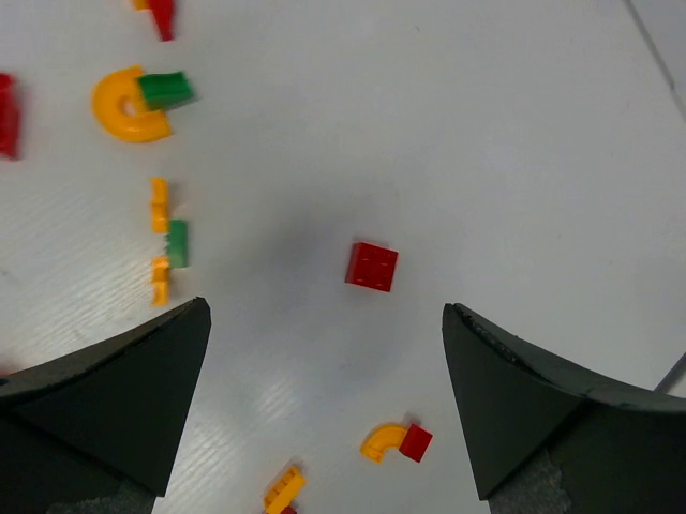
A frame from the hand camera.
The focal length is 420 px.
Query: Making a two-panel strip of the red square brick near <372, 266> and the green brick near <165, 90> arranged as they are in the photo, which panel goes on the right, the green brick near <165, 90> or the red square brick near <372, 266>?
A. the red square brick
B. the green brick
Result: A
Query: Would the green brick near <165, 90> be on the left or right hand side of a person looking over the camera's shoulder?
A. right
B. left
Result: B
